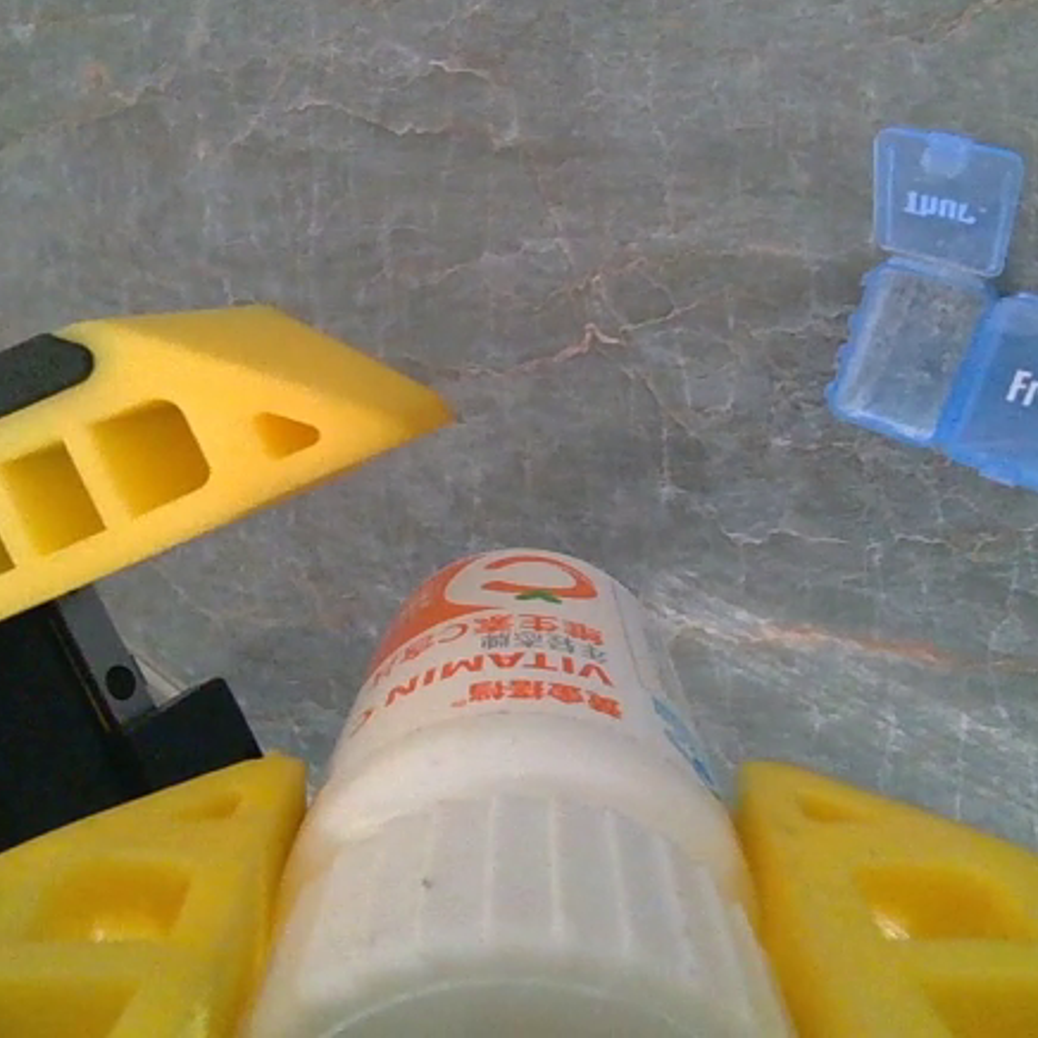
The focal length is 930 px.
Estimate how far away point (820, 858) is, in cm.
7.3
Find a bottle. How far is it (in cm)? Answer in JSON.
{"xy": [517, 865], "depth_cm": 6.6}
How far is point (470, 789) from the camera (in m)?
0.076
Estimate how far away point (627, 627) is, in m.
0.111
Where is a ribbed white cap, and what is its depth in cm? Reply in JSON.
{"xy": [501, 917], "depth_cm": 6.2}
